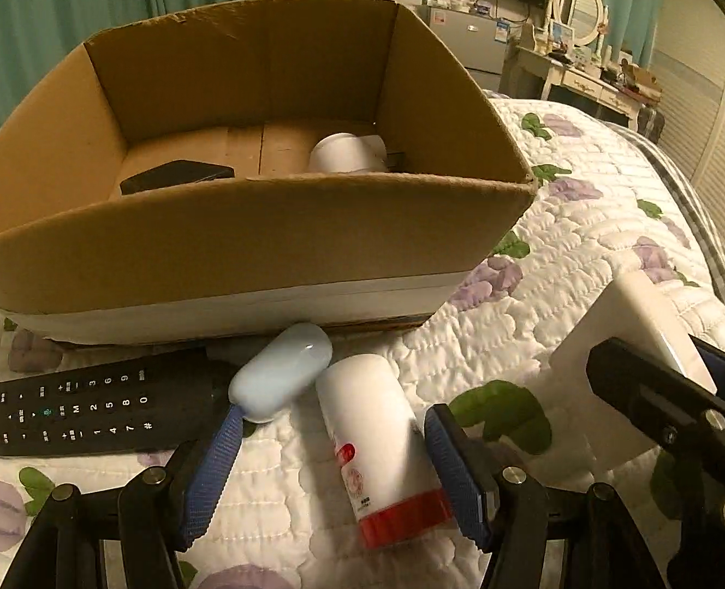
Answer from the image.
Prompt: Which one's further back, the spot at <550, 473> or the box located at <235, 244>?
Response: the spot at <550, 473>

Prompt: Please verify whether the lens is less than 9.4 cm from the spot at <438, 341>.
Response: no

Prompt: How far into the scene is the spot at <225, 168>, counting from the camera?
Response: 13.9 cm

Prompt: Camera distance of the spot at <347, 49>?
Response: 19.0 cm

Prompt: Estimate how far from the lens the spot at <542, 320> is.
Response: 15.0 cm

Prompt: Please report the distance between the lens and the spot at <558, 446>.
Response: 11.3 cm

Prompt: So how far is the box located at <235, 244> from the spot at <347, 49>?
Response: 19.3 cm

